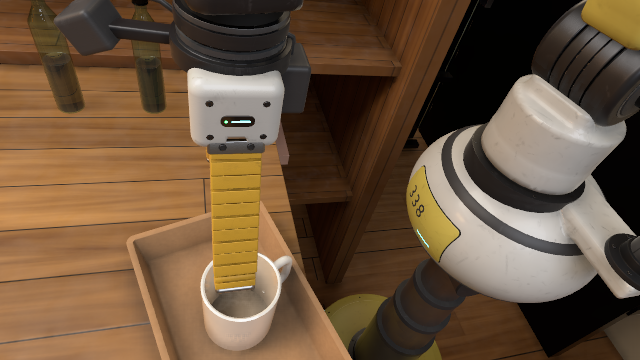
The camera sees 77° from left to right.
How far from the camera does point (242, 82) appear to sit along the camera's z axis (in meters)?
0.213

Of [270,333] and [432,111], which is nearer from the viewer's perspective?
[270,333]

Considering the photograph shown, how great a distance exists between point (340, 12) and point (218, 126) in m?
1.021

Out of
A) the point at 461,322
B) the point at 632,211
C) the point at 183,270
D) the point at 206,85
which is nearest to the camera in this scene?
the point at 206,85

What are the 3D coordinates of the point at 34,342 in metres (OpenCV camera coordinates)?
(-0.331, 0.188, 0.465)

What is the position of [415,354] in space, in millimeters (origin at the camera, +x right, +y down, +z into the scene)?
(243, 444, 1021)

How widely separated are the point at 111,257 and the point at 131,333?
11.6 cm

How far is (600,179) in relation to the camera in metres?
1.416

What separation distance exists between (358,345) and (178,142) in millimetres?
840

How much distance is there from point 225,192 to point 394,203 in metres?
1.902

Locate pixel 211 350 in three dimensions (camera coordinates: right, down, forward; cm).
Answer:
(-13.3, 20.9, 49.2)

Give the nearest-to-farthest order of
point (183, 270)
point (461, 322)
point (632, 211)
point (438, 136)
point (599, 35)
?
point (599, 35), point (183, 270), point (632, 211), point (461, 322), point (438, 136)

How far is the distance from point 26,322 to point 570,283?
725mm

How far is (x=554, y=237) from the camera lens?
22.30 inches

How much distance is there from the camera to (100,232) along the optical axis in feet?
1.883

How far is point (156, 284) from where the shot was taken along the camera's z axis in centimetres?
53.5

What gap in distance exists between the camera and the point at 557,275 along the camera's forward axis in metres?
0.575

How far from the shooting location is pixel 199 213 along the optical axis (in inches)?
24.69

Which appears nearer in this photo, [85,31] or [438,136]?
[85,31]

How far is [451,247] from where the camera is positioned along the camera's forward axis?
0.612 meters

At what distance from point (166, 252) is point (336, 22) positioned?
0.793 meters

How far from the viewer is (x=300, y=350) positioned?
1.680 feet

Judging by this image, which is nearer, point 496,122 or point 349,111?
point 496,122
